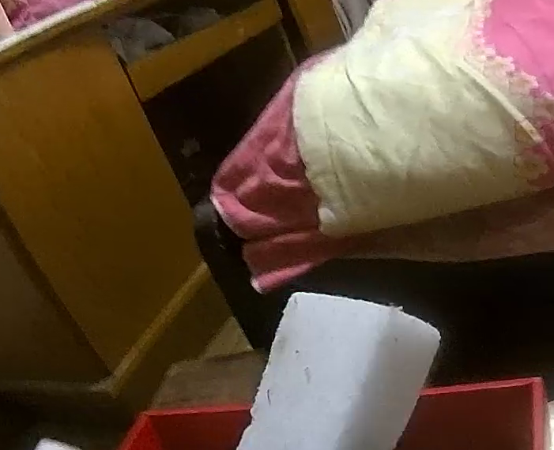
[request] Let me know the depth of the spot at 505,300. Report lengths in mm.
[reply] Estimated at 462 millimetres.
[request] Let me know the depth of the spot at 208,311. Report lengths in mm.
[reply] Estimated at 1074 millimetres.
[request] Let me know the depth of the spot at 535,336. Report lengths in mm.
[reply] Estimated at 465 millimetres.
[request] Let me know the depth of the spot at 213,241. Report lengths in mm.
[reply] Estimated at 534 millimetres.
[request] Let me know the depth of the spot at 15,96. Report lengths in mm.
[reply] Estimated at 774 millimetres.
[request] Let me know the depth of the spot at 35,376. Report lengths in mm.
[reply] Estimated at 956 millimetres.
